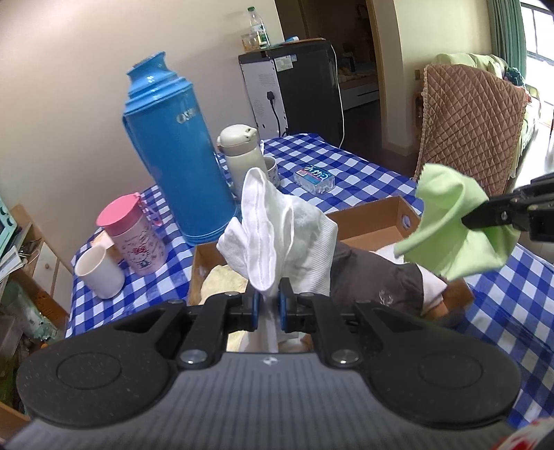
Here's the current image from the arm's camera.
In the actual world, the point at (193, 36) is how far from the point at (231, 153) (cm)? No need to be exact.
85 centimetres
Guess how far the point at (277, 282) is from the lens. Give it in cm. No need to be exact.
13 centimetres
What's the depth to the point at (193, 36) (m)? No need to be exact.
0.86 metres
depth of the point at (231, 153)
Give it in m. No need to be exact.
0.42 metres
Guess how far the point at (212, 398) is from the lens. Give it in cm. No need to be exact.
5 centimetres
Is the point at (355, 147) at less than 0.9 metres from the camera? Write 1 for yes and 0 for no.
0
